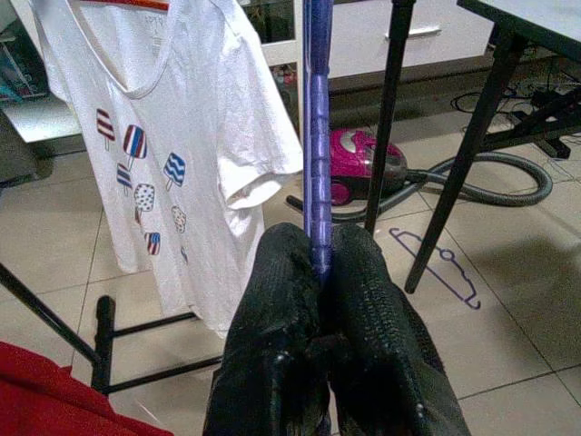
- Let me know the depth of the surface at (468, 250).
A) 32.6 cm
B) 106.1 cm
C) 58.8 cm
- B) 106.1 cm
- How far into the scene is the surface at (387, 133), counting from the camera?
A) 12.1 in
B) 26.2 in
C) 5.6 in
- B) 26.2 in
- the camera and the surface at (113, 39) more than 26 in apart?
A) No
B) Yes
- A) No
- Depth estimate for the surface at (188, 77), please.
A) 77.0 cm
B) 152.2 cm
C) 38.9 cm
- C) 38.9 cm
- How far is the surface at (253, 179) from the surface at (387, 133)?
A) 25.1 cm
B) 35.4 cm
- B) 35.4 cm
